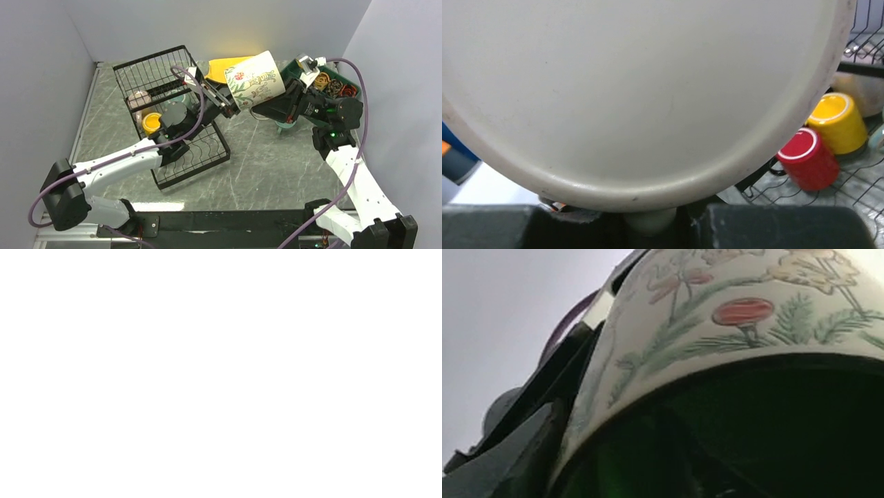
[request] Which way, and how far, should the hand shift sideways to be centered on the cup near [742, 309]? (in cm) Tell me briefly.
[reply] The TCP must translate sideways to align with the cup near [742, 309], by 2.8 cm right.
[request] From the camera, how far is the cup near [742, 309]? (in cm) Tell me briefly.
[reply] Seen from the camera, the cup near [742, 309] lies at a depth of 10.6 cm.
